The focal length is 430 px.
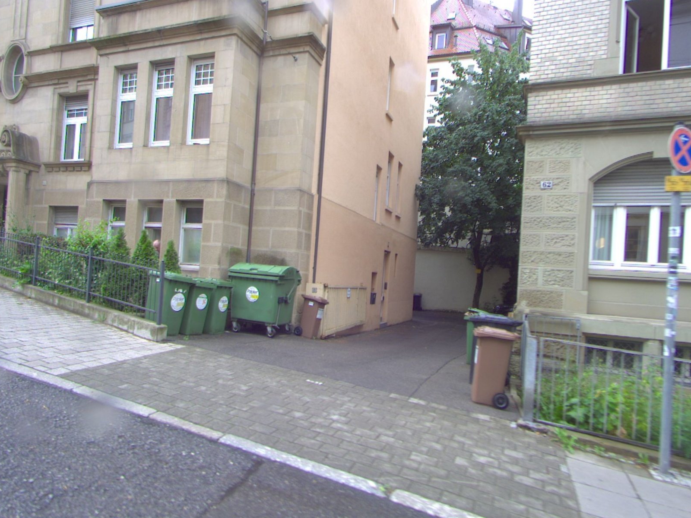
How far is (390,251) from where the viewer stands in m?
16.5

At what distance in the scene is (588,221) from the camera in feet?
24.8

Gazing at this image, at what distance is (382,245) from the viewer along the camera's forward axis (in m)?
15.6

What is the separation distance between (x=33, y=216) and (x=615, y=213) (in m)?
15.0

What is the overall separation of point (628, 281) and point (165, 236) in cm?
932

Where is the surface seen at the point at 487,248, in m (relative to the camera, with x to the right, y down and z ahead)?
(8.85, -0.60, 26.38)

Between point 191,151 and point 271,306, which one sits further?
point 191,151

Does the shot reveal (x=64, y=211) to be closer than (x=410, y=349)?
No

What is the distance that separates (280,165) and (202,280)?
3.18 m

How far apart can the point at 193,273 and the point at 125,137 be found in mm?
4449

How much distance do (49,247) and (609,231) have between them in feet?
37.8

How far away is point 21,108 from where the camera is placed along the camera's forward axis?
523 inches

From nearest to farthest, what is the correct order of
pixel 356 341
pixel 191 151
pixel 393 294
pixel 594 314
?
pixel 594 314, pixel 191 151, pixel 356 341, pixel 393 294

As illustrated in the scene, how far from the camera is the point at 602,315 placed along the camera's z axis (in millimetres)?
7438

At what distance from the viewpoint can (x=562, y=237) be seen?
303 inches

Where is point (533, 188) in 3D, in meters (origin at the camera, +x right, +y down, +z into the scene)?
(3.50, -1.26, 7.93)

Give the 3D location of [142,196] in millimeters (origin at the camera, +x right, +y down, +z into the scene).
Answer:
(-4692, -1393, 9968)

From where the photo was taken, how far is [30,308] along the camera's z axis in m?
7.95

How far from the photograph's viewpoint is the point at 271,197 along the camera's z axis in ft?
32.5

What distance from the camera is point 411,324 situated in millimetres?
18536

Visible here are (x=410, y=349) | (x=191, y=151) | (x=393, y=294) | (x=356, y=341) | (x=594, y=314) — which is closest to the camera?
(x=594, y=314)

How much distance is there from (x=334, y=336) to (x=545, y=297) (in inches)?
204

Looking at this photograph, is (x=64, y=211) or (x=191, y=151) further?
(x=64, y=211)
